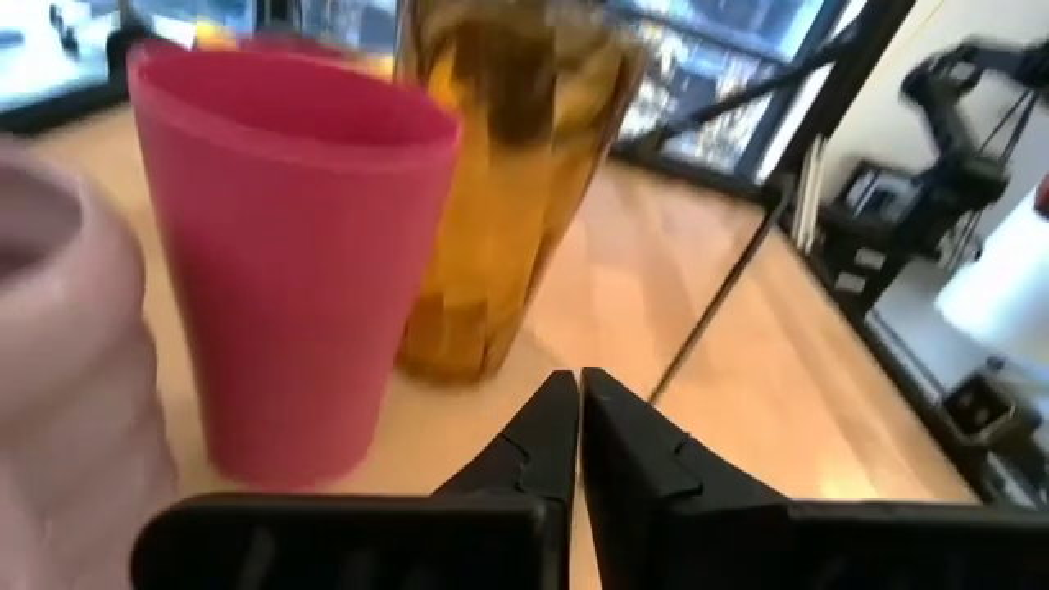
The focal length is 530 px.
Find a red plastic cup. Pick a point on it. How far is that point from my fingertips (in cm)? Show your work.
Where the fingertips would meet: at (578, 393), depth ~ 11.0 cm
Red plastic cup: at (325, 120), depth ~ 16.8 cm
Forward = object depth - fingertip depth = 16.8 - 11.0 = 5.8 cm
Right of the fingertips ~ -7.5 cm
Down from the fingertips ~ -7.6 cm
Distance = sqrt(forward**2 + right**2 + down**2) = sqrt(5.8**2 + (-7.5)**2 + (-7.6)**2) = 12.2 cm
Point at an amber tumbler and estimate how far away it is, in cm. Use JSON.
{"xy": [526, 64], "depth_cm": 15.6}
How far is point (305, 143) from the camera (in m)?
0.167
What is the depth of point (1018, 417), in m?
0.369
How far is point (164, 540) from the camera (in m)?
0.035
